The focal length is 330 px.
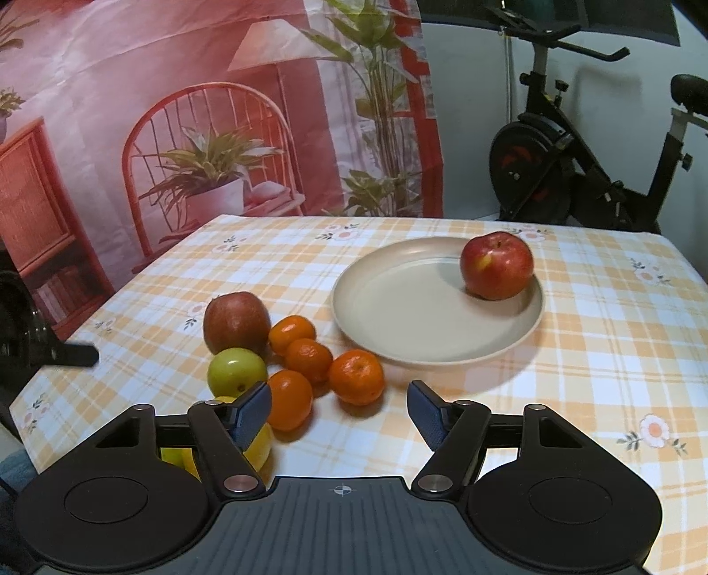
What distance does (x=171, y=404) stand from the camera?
10.39 inches

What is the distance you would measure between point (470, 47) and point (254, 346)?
1577 millimetres

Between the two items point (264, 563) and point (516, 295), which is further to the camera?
point (516, 295)

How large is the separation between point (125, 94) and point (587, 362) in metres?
0.85

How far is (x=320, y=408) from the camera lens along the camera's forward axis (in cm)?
23.9

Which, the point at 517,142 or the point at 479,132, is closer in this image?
the point at 517,142

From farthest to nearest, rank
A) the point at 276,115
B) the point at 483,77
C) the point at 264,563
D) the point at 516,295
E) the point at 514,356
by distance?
the point at 483,77 → the point at 276,115 → the point at 516,295 → the point at 514,356 → the point at 264,563

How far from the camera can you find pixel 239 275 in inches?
17.09

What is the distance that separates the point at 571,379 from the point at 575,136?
111.1 cm

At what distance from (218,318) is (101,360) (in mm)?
223

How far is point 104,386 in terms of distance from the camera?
298mm

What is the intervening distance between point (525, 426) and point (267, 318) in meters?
0.24

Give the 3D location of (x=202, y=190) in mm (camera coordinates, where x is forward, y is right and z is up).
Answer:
(676, -311, 271)

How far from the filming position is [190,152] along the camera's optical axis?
619 mm

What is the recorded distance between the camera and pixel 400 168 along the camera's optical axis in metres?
0.92

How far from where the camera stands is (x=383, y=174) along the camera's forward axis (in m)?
0.90

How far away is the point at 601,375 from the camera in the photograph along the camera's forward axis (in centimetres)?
19.6

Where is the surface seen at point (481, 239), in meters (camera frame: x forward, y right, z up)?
(0.275, 0.129, 0.064)

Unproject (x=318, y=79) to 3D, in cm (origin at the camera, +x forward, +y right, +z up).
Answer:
(67.7, -5.1, 57.1)

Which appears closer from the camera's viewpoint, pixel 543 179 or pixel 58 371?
pixel 58 371

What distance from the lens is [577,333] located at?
236mm

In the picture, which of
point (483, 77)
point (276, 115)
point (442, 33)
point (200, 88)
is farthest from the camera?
point (483, 77)

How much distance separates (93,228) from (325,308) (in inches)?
23.75
